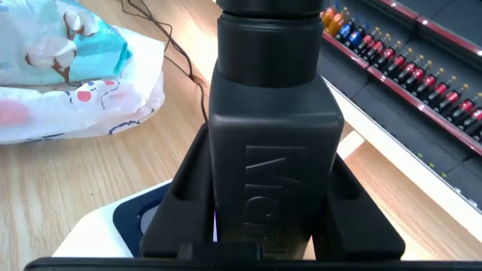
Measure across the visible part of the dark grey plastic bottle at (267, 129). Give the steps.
Physical span ≈ 3.4 cm
Edge pixels: (209, 129), (341, 129)
Span in the image = 341 - 209 = 132 px
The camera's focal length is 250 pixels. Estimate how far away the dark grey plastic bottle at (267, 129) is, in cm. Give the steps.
Depth = focal length · physical span / span in the image = 250 · 3.4 / 132 = 6.4 cm
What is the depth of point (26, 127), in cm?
17.9
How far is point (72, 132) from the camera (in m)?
0.21
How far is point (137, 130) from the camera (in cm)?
31.1
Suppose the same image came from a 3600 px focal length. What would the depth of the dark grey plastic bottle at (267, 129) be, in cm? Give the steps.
Depth = focal length · physical span / span in the image = 3600 · 3.4 / 132 = 92.7 cm
